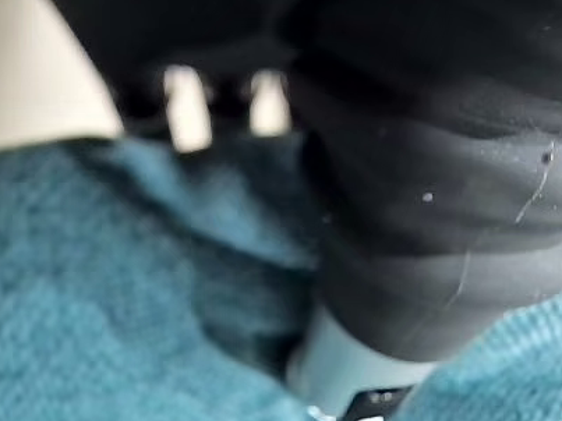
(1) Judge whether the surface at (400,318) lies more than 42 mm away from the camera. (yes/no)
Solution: yes
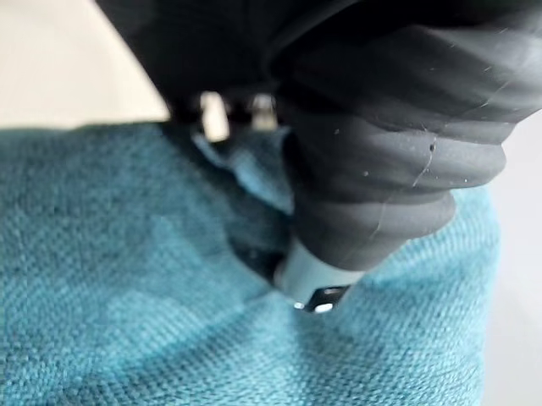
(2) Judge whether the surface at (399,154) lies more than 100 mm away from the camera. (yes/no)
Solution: no
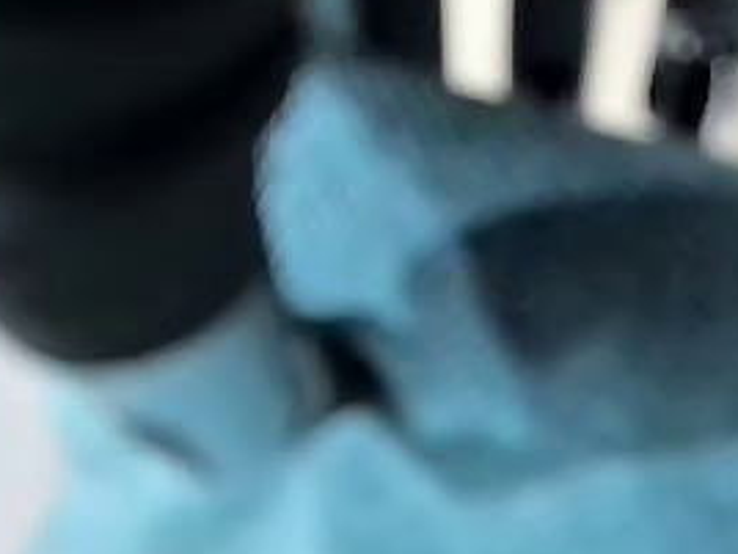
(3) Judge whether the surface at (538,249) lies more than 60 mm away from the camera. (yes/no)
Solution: yes
